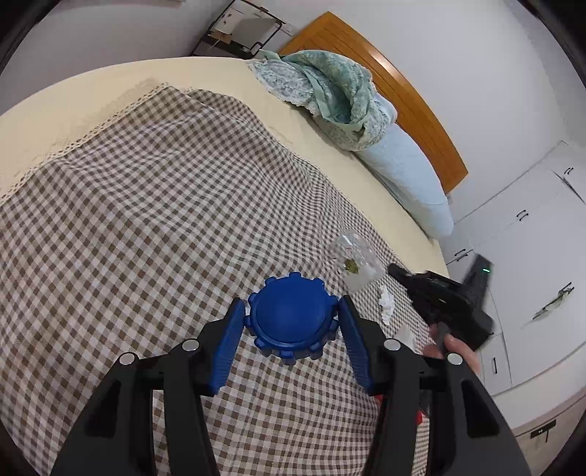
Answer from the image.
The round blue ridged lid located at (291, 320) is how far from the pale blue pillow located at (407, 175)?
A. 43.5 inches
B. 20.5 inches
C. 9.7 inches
A.

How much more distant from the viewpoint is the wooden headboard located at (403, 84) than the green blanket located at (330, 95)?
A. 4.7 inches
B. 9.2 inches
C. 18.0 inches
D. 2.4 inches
C.

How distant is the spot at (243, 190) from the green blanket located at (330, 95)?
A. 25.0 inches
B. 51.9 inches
A.

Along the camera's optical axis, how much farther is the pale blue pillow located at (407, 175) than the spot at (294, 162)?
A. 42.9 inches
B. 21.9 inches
B.

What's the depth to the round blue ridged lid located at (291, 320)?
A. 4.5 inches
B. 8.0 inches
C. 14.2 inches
A.

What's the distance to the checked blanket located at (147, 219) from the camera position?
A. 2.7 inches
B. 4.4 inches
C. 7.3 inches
C.

